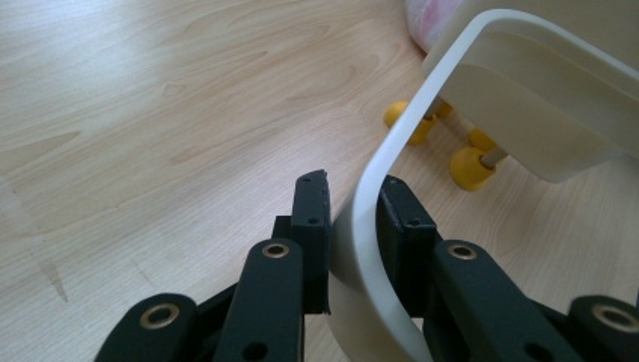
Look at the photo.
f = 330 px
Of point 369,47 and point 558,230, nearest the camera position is point 558,230.
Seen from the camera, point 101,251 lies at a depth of 0.189 metres.
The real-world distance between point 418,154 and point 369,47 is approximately 0.149 metres.
